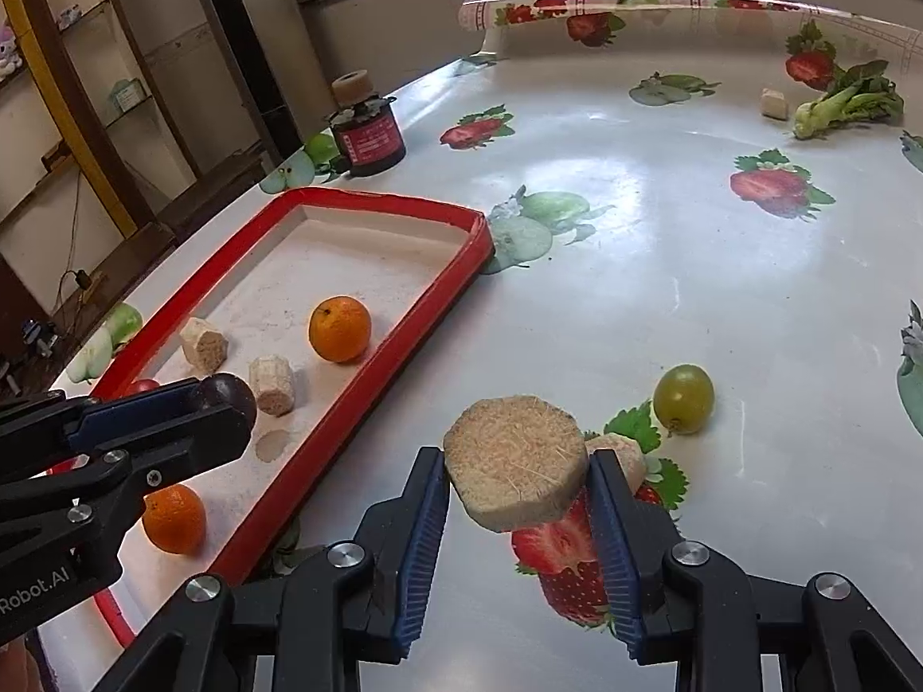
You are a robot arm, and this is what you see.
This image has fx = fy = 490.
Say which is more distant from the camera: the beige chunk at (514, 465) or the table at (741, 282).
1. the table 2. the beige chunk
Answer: 1.
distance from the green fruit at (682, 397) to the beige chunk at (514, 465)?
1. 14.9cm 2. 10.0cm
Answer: 2.
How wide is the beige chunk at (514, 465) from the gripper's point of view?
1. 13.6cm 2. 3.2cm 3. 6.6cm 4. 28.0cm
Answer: 2.
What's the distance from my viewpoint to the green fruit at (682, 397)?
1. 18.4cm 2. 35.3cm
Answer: 1.
